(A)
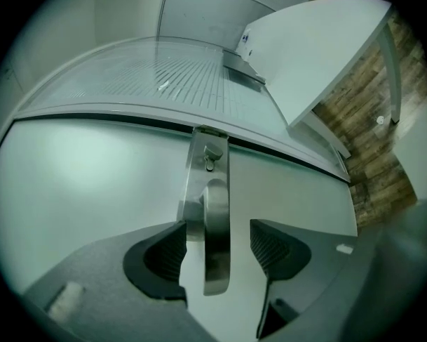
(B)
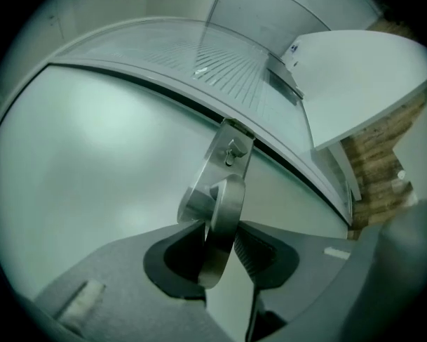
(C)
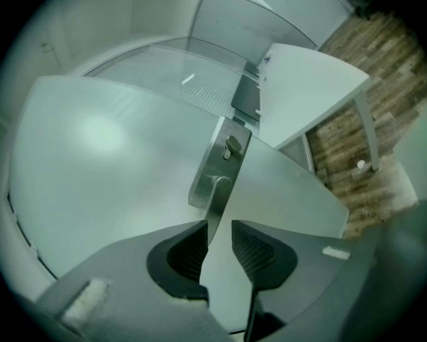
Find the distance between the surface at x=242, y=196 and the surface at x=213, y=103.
24.7 in

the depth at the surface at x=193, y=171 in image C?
17.7 in

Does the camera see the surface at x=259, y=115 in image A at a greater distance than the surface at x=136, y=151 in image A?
yes

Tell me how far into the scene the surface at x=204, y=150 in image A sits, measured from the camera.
6.1 in

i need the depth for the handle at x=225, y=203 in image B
3.7 in

